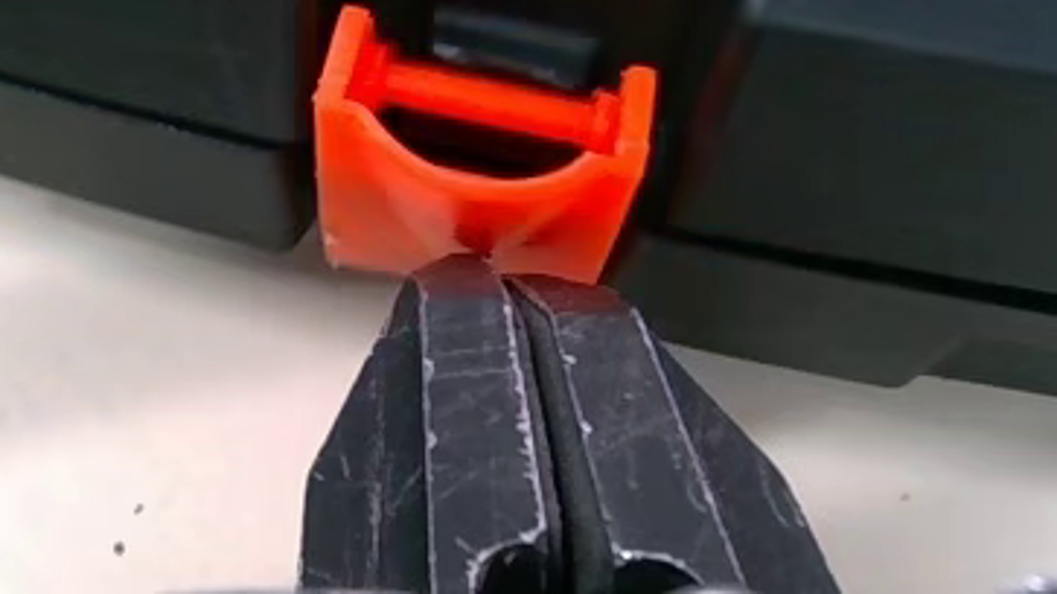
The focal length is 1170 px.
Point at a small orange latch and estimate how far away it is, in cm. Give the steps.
Position in the image: (397, 211)
Endpoints: (314, 129), (633, 196)
Apparent size = √((633 - 314)² + (196 - 129)²) = 326 px
True size ≈ 2.4 cm
Depth = focal length × true size / apparent size = 1170 × 2.4 / 326 = 8.6 cm
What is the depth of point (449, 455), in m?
0.067
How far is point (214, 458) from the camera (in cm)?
12.1
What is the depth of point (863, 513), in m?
0.121
